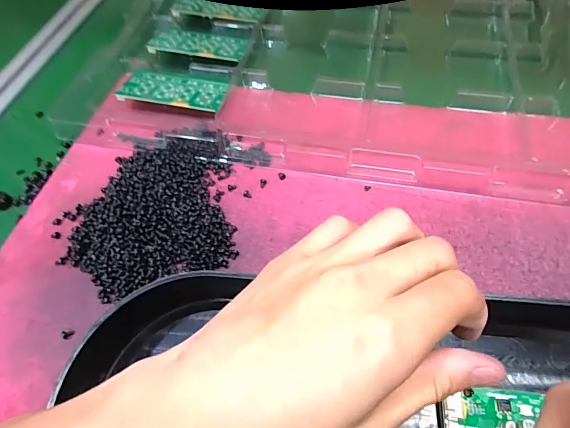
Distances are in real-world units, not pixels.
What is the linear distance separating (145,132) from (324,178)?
6.25 inches

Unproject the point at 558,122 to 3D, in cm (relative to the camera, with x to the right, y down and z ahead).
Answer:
(21.8, -7.2, 31.4)

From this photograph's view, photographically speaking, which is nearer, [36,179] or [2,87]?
[36,179]

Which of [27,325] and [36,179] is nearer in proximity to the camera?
[27,325]

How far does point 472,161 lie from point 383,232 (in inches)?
6.85

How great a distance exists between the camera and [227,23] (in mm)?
408

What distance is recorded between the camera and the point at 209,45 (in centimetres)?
38.1

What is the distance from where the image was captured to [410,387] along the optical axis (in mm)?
149

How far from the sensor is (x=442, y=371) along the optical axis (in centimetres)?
15.0

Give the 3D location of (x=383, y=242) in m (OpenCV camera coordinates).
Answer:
(0.041, 0.012, 0.164)

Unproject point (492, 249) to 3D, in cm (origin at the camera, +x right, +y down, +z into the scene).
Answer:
(13.8, 2.4, 26.2)

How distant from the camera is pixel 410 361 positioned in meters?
0.129

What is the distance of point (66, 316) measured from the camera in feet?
0.839

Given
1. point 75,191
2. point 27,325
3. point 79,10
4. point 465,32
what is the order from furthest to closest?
point 79,10, point 465,32, point 75,191, point 27,325

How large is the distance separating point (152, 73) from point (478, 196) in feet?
0.984

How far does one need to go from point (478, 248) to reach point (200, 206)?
0.196 metres

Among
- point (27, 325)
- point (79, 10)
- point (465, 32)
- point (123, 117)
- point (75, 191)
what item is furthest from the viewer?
point (79, 10)

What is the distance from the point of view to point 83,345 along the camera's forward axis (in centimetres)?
20.4

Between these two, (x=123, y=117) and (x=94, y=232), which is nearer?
(x=94, y=232)

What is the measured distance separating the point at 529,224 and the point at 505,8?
0.240 m

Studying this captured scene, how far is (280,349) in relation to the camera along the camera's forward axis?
0.456ft

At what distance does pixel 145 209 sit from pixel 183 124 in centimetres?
9.2

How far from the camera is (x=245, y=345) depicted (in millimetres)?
143
